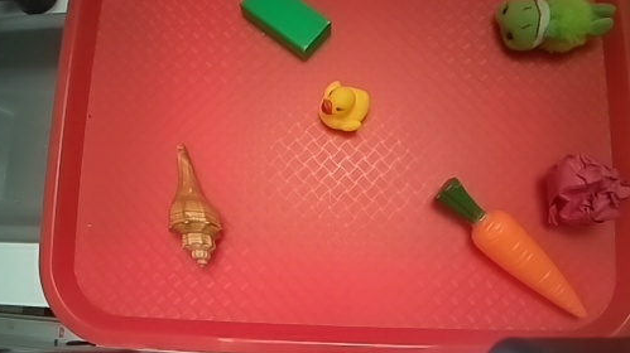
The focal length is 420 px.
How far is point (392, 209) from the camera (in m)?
0.289
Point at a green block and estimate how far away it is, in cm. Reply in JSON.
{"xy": [269, 6], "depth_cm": 30.0}
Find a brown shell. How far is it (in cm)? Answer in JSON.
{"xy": [193, 216], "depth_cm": 27.4}
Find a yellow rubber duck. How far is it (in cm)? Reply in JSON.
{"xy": [345, 105], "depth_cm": 28.3}
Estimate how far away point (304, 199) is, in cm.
29.3
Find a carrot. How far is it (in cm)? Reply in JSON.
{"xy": [499, 235], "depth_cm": 25.9}
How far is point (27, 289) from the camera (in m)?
0.310
